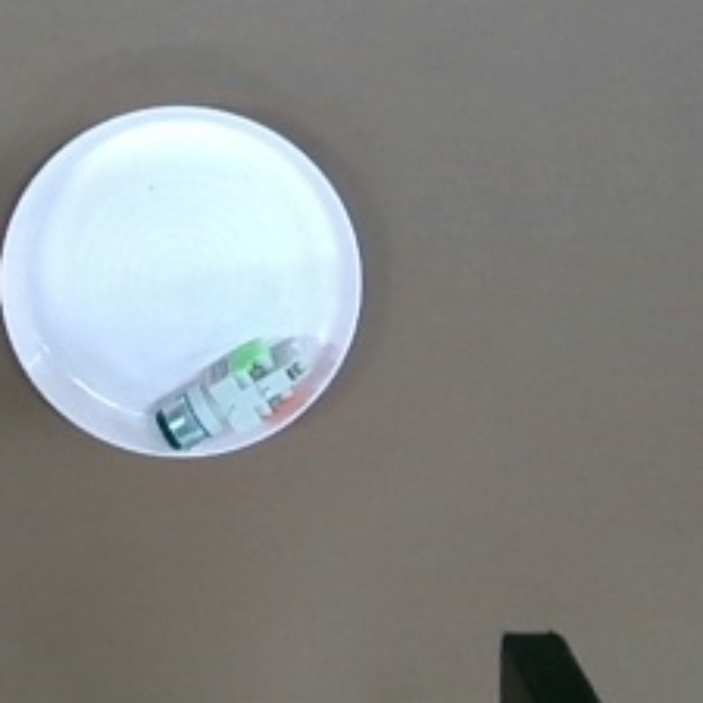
- Not the length, the width: how wide is the pink plate? Measure in centimetres. Tell me briefly.
- Around 18.5 centimetres across.
